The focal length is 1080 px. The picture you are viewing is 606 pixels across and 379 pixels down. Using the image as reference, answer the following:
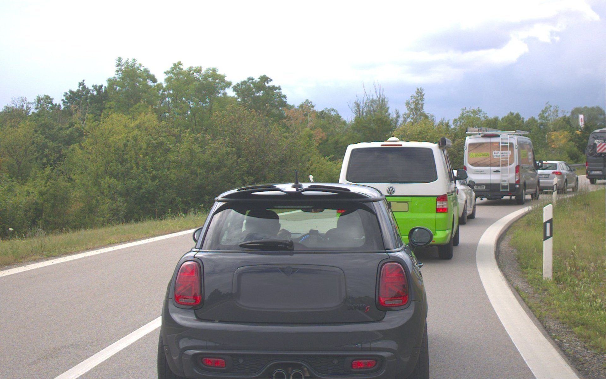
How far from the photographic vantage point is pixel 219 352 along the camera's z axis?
6653 millimetres

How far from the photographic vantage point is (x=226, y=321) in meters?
6.58

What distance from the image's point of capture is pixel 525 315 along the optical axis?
37.1 feet

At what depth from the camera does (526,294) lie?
1323cm

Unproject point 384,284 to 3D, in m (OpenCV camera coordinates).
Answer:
(0.50, 0.60, 6.54)

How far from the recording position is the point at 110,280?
48.7 feet

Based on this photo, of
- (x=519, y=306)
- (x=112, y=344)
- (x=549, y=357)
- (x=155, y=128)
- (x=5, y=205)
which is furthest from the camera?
(x=155, y=128)

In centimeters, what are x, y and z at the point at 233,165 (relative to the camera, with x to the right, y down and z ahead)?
(-270, -82, 4336)

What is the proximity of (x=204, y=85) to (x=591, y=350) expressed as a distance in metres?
47.9

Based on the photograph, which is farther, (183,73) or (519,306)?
(183,73)

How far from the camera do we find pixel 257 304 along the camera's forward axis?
21.3ft

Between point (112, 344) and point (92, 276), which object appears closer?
point (112, 344)

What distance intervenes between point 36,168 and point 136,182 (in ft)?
41.6

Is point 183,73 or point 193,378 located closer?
point 193,378

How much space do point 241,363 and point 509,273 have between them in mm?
9771

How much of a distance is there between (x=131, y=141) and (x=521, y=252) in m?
25.1

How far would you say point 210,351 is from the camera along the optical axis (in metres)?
6.52

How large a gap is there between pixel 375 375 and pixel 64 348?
3.63 metres

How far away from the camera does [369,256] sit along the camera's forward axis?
21.5 feet

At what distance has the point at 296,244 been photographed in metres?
8.23

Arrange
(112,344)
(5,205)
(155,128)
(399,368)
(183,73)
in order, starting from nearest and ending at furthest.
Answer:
(399,368), (112,344), (5,205), (155,128), (183,73)

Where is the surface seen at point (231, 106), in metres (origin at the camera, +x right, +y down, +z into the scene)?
(-3.69, -4.15, 57.06)

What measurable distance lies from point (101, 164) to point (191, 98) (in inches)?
785
